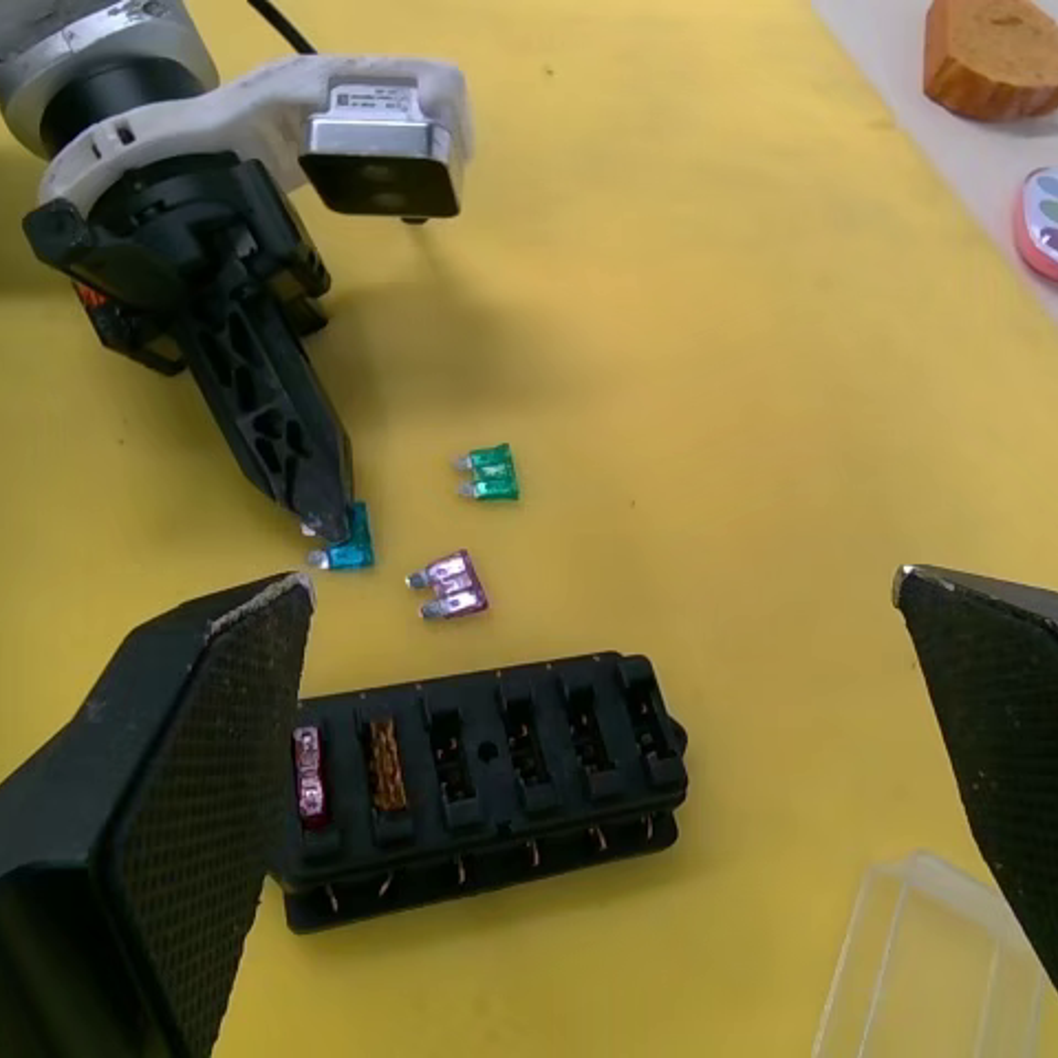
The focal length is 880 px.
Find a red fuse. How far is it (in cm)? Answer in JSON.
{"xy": [311, 787], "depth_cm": 17.5}
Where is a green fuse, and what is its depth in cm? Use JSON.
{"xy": [492, 463], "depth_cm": 26.1}
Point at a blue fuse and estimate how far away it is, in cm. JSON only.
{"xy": [355, 552], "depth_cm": 23.7}
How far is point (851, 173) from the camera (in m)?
0.393
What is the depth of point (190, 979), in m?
0.067
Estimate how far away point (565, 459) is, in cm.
27.5
